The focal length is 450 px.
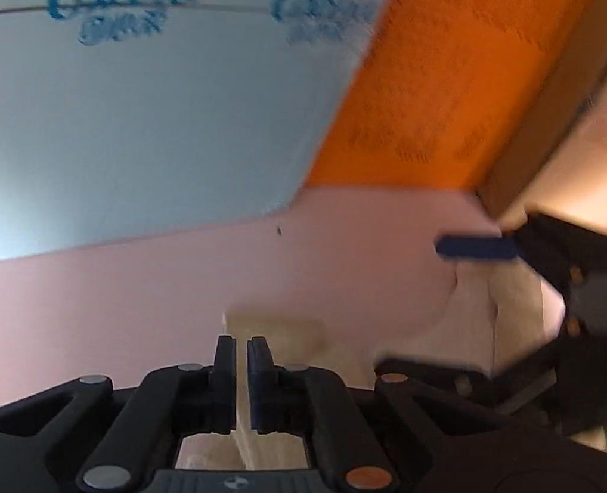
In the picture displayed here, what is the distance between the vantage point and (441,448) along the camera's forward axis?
0.066 meters

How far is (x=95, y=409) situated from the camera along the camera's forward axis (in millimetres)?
79

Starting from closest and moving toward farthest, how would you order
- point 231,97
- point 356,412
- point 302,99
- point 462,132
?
point 356,412 → point 231,97 → point 302,99 → point 462,132

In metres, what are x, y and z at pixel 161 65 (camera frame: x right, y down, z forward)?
(-0.052, -0.069, 0.152)

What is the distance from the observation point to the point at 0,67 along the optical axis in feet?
0.375

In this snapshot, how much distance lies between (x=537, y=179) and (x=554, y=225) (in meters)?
0.102

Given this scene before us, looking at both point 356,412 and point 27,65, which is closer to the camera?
point 356,412

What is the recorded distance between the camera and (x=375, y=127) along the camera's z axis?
0.291 m

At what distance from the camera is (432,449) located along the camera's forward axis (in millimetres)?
66

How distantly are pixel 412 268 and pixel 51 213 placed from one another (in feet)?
0.744

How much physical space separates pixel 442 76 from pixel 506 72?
0.213 feet

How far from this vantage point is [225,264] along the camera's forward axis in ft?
0.807

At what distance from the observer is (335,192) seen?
1.058 feet

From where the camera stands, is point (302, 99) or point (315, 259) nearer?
point (302, 99)

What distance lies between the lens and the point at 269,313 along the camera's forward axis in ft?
0.766

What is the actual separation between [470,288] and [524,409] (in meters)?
0.153

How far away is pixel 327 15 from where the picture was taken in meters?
0.171

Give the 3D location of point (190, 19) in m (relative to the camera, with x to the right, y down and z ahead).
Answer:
(-0.039, -0.082, 0.142)

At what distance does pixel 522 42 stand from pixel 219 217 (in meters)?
0.251

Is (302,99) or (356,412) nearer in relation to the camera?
(356,412)

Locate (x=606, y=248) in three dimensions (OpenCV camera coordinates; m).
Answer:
(0.185, 0.002, 0.224)

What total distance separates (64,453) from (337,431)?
0.157 feet

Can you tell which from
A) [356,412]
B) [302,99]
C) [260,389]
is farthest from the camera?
[302,99]
